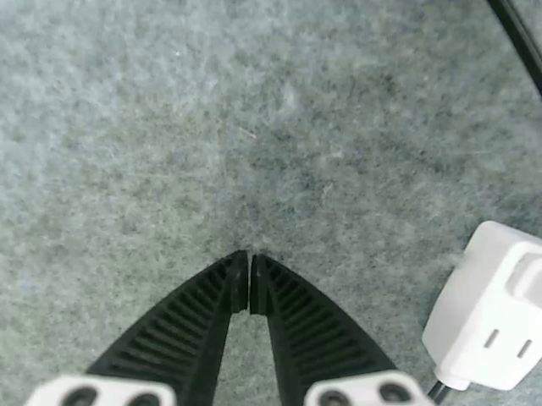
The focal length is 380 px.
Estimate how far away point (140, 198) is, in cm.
11.9
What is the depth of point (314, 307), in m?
0.10
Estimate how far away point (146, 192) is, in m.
0.12
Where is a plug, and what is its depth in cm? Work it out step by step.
Location: (483, 334)
Endpoints: (482, 223), (482, 384)
Size in the image = 384 − 223 = 161 px
True size ≈ 5.1 cm
Depth = focal length × true size ÷ size in the image = 380 × 5.1 ÷ 161 = 12.0 cm
